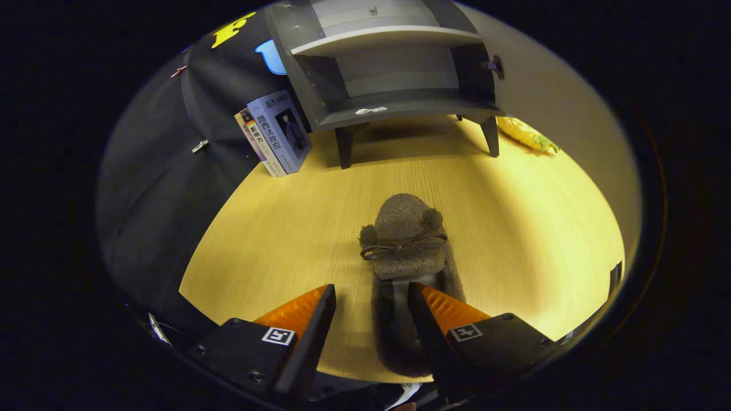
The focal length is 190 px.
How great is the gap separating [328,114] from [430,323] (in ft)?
1.301

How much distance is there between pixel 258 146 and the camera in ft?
1.208

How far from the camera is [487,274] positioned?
0.543ft

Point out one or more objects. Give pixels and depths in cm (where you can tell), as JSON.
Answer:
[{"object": "shoe cabinet", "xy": [389, 67]}, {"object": "fuzzy brown slipper", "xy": [405, 240]}, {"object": "wooden floor", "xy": [514, 229], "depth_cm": 19.3}]

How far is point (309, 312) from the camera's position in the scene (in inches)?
4.00

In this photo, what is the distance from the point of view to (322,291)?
0.445ft

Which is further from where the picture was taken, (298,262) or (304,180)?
(304,180)

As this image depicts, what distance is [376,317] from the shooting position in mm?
165

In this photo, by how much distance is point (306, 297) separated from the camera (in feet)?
0.401

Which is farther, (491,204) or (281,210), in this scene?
(281,210)

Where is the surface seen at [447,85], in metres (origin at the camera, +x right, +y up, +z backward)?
(0.236, 0.447, -0.408)

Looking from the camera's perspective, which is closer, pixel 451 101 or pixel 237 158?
pixel 451 101

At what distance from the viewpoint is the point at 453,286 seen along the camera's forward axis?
169 mm

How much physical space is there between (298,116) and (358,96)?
0.645ft

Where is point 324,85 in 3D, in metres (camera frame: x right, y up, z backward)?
(-0.098, 0.312, -0.303)

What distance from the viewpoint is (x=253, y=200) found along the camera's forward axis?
40.4cm

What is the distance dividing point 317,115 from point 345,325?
361 millimetres

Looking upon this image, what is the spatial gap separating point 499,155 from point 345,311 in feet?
1.389
